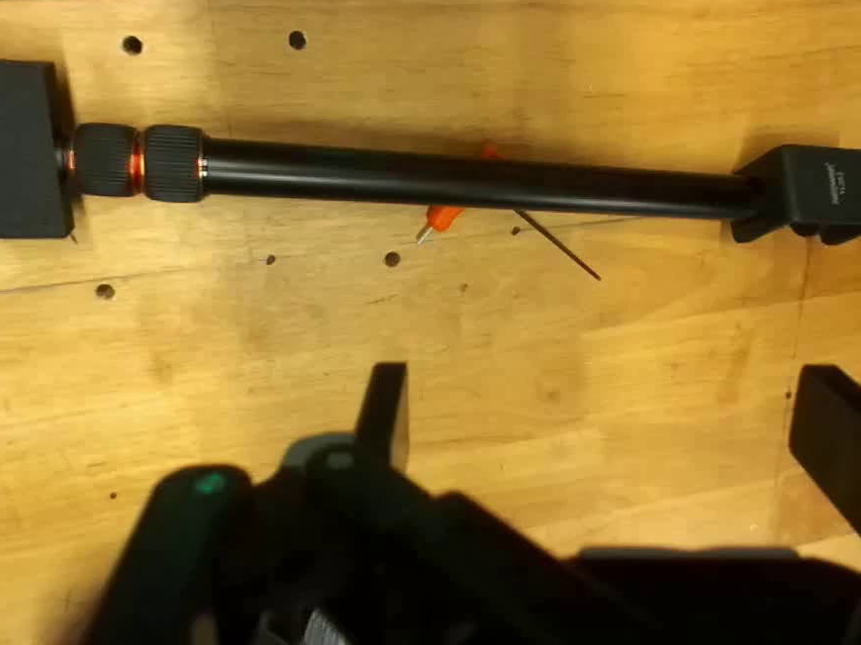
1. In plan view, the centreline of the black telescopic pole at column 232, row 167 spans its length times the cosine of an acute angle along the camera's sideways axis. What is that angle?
6 deg.
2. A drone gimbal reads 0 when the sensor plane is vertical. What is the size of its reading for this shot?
64 deg.
